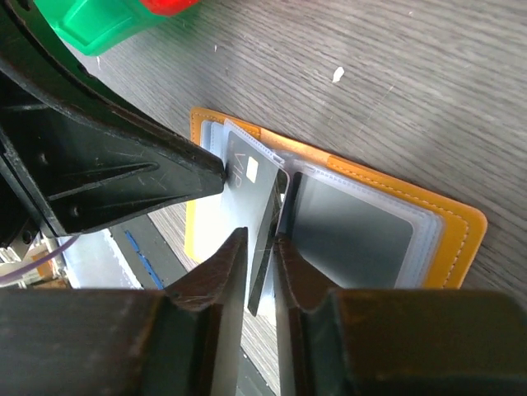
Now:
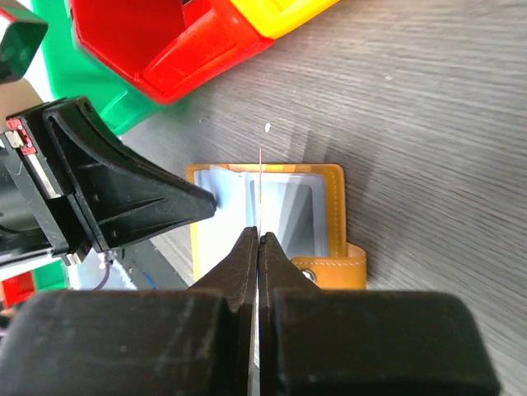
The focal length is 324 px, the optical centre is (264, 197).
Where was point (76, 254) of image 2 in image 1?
[11, 247]
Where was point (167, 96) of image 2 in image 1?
out of view
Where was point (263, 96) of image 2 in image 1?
[339, 16]
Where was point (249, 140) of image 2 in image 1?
[299, 91]
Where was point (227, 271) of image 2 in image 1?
on the gripper
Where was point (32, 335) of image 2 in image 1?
on the gripper
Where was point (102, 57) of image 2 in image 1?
out of view
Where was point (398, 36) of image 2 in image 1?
out of view
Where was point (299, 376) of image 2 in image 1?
on the gripper
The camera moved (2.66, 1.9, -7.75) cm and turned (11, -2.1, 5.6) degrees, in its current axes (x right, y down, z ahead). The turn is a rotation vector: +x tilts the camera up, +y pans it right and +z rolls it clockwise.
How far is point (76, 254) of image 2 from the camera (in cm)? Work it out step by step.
Same point in image 1: (11, 247)
Lens distortion: small
With the camera's turn undone = (11, 247) rotated by (-11, 2.1, -5.6) degrees = (25, 336)
Parallax in y = 336 - 254 = 82 px
Pixels from centre = 336 - 197 = 139 px
Depth = (focal length * move down - pixels from centre * move ahead) / parallax = (324 * 1.9 - 139 * (-7.75)) / 82 = (615.6 - (-1077.25)) / 82 = 1692.85 / 82 = 20.6 cm
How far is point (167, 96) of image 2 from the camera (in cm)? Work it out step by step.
Same point in image 1: out of view, so can't triangulate
Depth by eye ~ 22.3 cm
